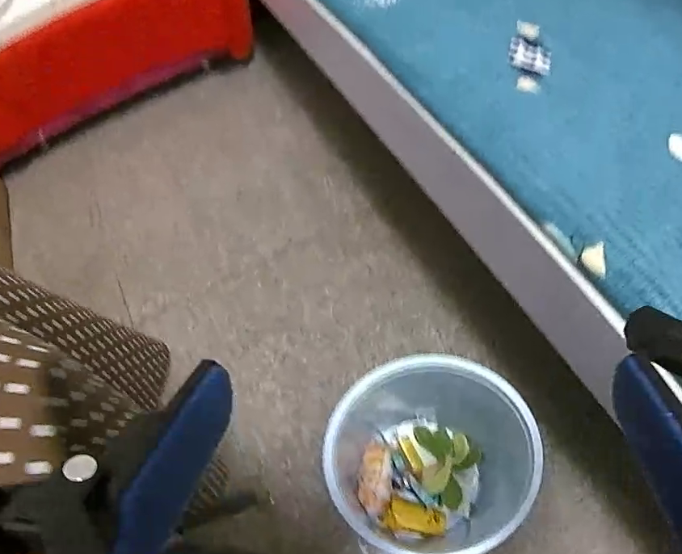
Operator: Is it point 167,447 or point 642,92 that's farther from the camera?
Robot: Point 642,92 is the farther one.
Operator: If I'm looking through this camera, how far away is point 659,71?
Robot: The camera is 59.2 centimeters from point 659,71.
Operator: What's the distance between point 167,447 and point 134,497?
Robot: Looks like 1.5 centimeters.
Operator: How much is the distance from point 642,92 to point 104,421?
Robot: Straight line: 71.5 centimeters.
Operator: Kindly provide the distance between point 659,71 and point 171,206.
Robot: Approximately 98.4 centimeters.
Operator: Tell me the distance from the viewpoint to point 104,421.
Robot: Looks like 18.2 centimeters.
